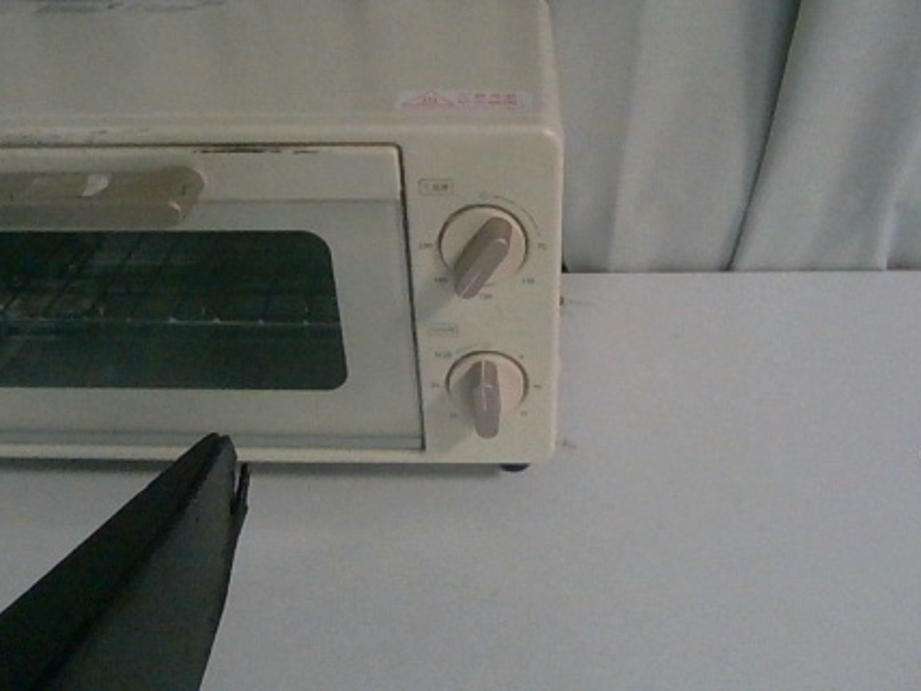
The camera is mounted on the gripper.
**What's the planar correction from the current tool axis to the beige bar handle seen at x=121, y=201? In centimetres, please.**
The sideways and vertical offset from the gripper's axis to the beige bar handle seen at x=121, y=201 is 14.2 cm to the left and 7.5 cm down.

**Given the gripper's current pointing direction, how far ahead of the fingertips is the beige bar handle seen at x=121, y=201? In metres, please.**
The beige bar handle seen at x=121, y=201 is 0.209 m ahead.

